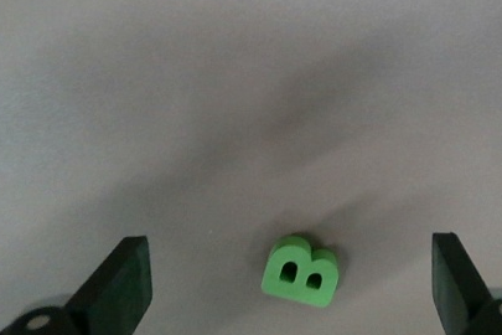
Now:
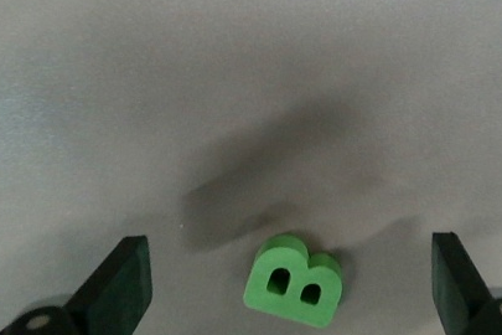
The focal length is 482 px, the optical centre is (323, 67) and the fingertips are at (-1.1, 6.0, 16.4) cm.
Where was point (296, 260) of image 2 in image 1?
[302, 255]
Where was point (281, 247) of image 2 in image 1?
[290, 245]
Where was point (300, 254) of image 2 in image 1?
[305, 250]
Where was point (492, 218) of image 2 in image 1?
[455, 214]
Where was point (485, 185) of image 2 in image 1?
[448, 188]
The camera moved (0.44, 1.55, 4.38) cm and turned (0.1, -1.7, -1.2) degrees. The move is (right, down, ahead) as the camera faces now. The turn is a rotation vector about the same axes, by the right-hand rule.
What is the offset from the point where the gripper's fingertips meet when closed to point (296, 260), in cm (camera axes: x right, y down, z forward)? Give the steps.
Same point in image 1: (302, 255)
Lens distortion: small
Without the rotation = (302, 255) rotated by (-0.1, 1.7, 1.2) degrees = (312, 255)
Shift in x = 312 - 296 = 16 px
Pixels from centre = 312 - 323 = -11 px
Depth = (focal length * move right - pixels from centre * move ahead) / shift = (482 * 0.44 - (-11) * 4.38) / 16 = (212.08 - (-48.18)) / 16 = 260.26 / 16 = 16.3 cm
Right of the camera = (x - centre x) * depth / focal length = (296 - 323) * 16.3 / 482 = -0.9 cm
Down from the camera = (y - centre y) * depth / focal length = (260 - 67) * 16.3 / 482 = 6.5 cm
From the fingertips = (right, down, depth) - fingertips = (-0.9, 6.5, 16.3) - (-1.1, 6.0, 16.4) = (0.2, 0.5, -0.1) cm
Between the fingers? yes
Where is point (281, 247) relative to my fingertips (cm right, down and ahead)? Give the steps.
Same point in image 1: (290, 245)
Lens distortion: small
Without the rotation = (290, 245) rotated by (-0.1, 1.7, 1.2) degrees = (301, 245)
Shift in x = 301 - 281 = 20 px
Pixels from centre = 301 - 323 = -22 px
Depth = (focal length * move right - pixels from centre * move ahead) / shift = (482 * 0.44 - (-22) * 4.38) / 20 = (212.08 - (-96.36)) / 20 = 308.44 / 20 = 15.4 cm
Right of the camera = (x - centre x) * depth / focal length = (281 - 323) * 15.4 / 482 = -1.3 cm
Down from the camera = (y - centre y) * depth / focal length = (247 - 67) * 15.4 / 482 = 5.8 cm
From the fingertips = (right, down, depth) - fingertips = (-1.3, 5.8, 15.4) - (-1.1, 6.0, 16.4) = (-0.2, -0.2, -1.0) cm
Between the fingers? yes
